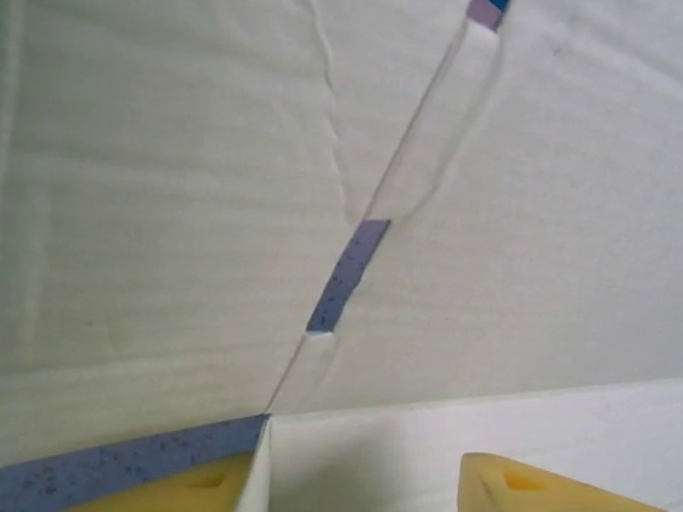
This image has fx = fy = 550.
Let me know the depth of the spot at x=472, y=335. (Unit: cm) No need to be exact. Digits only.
10

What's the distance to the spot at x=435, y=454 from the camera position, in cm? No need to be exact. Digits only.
11

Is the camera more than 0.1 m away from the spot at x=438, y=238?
No

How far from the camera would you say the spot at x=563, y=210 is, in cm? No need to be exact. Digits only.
8

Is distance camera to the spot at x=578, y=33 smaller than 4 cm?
No

